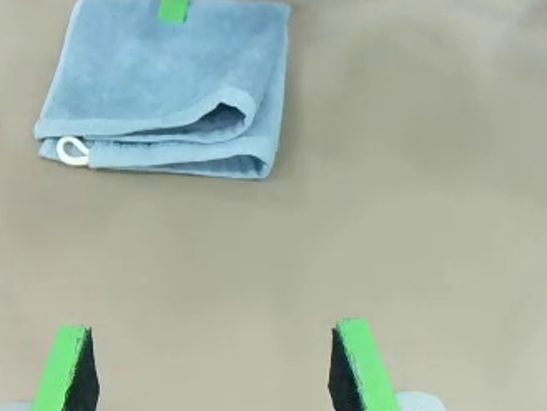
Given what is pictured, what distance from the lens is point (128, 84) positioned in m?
0.49

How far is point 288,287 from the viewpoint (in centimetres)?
41.1

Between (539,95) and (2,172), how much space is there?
1.542 feet

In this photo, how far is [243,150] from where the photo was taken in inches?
17.74

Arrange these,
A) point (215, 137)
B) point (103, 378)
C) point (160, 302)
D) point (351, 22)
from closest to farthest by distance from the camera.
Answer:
point (103, 378), point (160, 302), point (215, 137), point (351, 22)

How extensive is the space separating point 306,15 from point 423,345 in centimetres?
31.6

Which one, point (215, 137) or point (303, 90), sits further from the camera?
point (303, 90)

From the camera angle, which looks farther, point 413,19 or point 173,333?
point 413,19

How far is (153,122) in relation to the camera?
1.505 ft

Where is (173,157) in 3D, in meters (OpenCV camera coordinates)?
(-0.075, -0.036, 0.451)

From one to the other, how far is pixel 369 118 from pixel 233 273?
174mm

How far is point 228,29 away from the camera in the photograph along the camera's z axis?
0.53m

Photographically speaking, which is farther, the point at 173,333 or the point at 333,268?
the point at 333,268

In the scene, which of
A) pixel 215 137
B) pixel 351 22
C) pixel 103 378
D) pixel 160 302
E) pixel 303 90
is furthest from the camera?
pixel 351 22

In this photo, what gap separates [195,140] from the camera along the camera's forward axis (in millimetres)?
461

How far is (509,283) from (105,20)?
0.42 metres

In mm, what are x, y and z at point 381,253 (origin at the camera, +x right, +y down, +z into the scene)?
(78, 34, 427)

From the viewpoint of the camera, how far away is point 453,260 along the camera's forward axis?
427mm

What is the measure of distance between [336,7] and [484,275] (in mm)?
286

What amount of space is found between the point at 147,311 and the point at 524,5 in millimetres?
481

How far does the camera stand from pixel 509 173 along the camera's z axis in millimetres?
467

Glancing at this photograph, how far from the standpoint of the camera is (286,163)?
18.16 inches

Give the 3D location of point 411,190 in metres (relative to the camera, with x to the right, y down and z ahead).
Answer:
(0.106, -0.011, 0.454)
